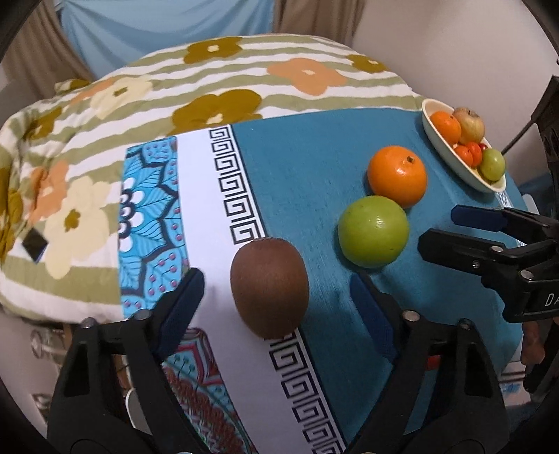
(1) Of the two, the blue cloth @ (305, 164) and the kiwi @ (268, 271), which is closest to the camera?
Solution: The kiwi is closer to the camera.
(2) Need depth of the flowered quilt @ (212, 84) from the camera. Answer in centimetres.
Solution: Somewhere near 57.5 centimetres.
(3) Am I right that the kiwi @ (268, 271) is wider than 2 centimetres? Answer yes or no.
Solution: yes
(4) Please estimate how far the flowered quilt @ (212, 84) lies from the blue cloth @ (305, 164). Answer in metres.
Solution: The distance is about 0.571 metres.
